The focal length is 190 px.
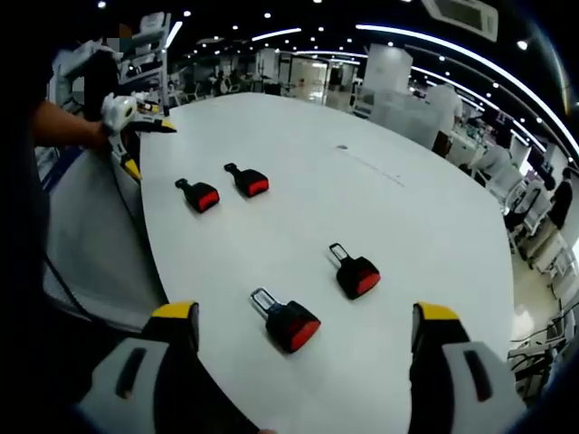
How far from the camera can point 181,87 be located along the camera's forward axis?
3.536 metres

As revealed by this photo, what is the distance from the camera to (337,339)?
0.640ft

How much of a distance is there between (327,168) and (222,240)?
325 mm

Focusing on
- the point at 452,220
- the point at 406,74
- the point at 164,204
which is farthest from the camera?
the point at 406,74

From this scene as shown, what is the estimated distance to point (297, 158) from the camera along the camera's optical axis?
1.659ft

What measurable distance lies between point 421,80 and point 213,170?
5820mm

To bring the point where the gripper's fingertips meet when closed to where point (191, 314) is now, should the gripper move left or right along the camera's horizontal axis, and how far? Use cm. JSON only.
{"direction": "left", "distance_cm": 6.4}

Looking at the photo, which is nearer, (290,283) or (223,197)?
(290,283)

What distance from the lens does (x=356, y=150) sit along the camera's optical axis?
23.85 inches

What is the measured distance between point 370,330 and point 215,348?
191mm

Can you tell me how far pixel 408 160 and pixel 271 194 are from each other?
0.578 metres

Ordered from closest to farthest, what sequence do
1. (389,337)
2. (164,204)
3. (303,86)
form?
(389,337) → (164,204) → (303,86)

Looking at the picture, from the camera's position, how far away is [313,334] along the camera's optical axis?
19.4 cm

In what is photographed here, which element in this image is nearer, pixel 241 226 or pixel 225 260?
pixel 225 260

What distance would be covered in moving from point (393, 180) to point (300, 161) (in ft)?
0.876

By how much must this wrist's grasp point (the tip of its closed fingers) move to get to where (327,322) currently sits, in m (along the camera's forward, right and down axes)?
(0.085, 0.036, 0.063)

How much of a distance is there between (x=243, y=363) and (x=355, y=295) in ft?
0.535

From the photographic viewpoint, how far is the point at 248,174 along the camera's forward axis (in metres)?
0.379

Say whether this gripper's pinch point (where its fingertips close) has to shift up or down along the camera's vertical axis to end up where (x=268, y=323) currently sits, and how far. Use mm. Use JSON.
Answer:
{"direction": "down", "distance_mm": 54}

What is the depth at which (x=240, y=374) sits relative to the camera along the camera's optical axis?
0.154 metres

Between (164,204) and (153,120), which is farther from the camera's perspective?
(164,204)

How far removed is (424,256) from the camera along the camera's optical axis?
0.973 ft

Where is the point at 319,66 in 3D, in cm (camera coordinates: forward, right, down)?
(412.2, 70.1, -443.2)

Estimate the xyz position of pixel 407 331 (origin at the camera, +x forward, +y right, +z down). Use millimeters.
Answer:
(199, 155, 153)

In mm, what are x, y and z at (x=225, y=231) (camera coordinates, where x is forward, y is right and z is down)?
(301, -115, 16)

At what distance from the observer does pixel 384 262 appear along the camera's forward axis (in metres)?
0.282

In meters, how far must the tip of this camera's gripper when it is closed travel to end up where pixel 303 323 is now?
0.075
